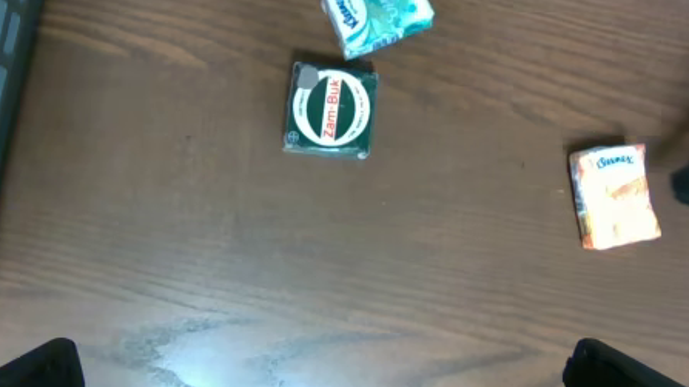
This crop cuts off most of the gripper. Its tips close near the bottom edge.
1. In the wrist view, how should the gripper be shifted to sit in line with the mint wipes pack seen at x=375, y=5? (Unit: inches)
Right 1.6 inches; up 1.4 inches.
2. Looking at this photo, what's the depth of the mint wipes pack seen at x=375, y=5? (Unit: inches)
~14.0 inches.
